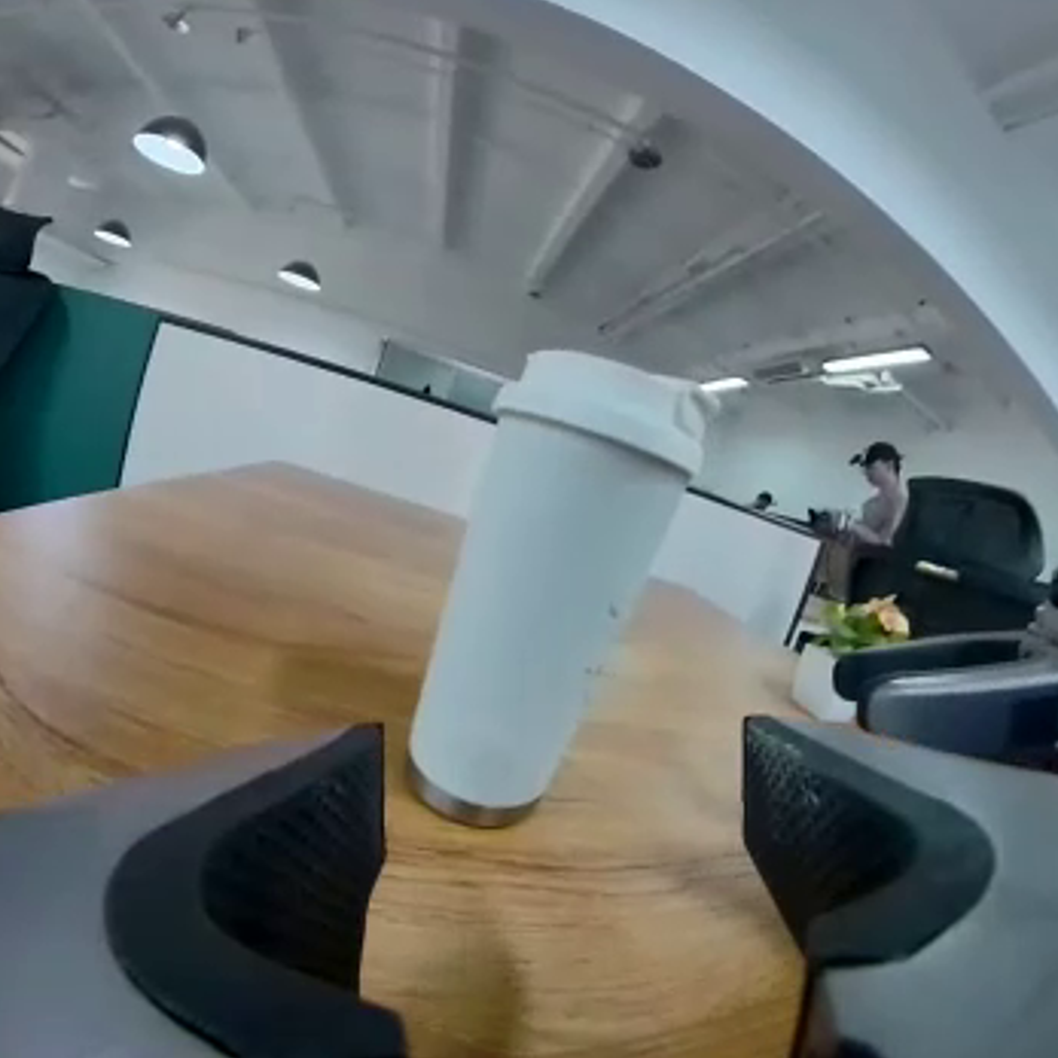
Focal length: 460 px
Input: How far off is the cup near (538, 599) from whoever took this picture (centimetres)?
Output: Approximately 17 cm.
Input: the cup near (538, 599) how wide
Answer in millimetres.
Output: Approximately 75 mm.
